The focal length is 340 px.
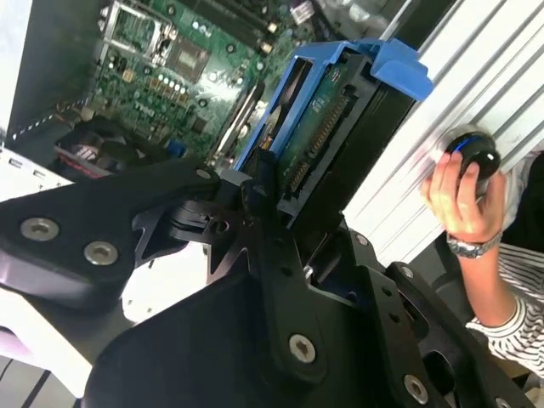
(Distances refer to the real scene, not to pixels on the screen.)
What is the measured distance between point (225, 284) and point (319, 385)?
0.030 m

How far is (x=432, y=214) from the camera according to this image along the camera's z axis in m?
0.521

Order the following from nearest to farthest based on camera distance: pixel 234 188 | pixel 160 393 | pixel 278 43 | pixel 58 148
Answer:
pixel 160 393, pixel 234 188, pixel 58 148, pixel 278 43

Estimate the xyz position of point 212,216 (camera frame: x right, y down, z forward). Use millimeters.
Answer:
(-19, 5, 113)

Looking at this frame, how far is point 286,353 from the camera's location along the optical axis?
61 millimetres

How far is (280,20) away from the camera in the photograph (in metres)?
0.369

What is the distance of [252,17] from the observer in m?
0.359

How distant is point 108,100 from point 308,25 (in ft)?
0.860

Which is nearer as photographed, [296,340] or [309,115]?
[296,340]

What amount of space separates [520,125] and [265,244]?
498 millimetres

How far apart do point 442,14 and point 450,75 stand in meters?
0.215

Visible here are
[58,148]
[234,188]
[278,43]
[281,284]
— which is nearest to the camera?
[281,284]

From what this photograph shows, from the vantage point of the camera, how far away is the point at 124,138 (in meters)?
0.384

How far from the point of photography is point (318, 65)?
0.471ft

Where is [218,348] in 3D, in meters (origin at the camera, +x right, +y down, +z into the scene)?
(-0.010, 0.028, 0.064)

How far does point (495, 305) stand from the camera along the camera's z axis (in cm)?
58.6

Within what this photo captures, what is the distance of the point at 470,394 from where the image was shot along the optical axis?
8.0cm

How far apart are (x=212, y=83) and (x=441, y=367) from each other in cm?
38.8

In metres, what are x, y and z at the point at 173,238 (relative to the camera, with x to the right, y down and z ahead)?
(-0.030, 0.011, 0.107)

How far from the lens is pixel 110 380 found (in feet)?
0.170

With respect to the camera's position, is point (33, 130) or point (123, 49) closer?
point (33, 130)

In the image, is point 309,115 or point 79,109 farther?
point 79,109

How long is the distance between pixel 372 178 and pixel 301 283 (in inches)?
17.29
